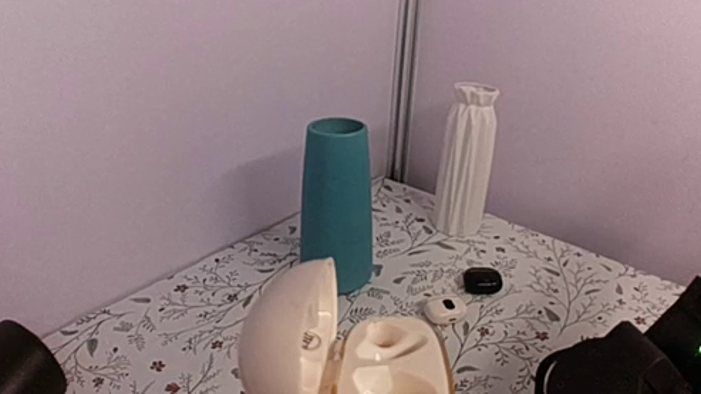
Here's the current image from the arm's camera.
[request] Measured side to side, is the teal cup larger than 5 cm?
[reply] yep
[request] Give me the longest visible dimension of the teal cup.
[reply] Roughly 19.3 cm at its longest.
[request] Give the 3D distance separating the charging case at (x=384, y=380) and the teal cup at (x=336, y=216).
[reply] About 49.6 cm.
